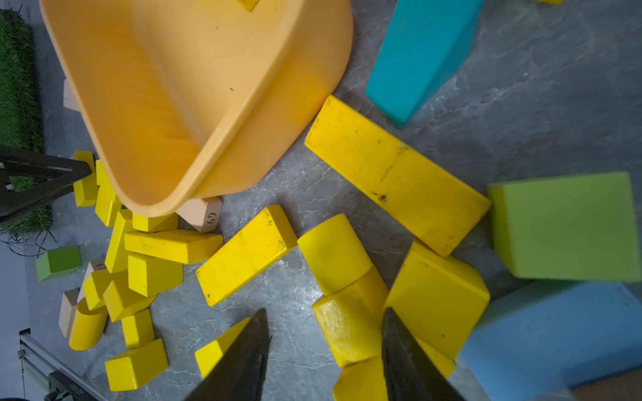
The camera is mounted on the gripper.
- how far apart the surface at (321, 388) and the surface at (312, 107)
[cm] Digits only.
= 16.5
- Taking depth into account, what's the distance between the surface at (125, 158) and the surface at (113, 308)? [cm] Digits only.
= 16.4
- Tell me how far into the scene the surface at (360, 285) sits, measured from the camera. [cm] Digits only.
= 10.5
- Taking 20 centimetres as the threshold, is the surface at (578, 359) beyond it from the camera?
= No.
